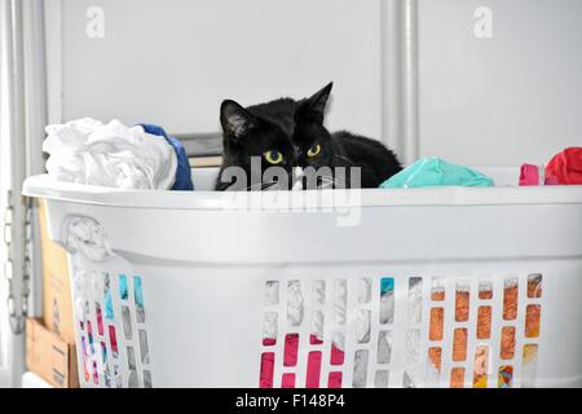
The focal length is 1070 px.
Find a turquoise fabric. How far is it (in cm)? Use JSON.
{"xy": [436, 176], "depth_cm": 123.7}
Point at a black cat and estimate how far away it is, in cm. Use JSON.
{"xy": [296, 146], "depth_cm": 131.9}
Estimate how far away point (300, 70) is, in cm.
182.1
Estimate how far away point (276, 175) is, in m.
1.286
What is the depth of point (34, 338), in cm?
184.5
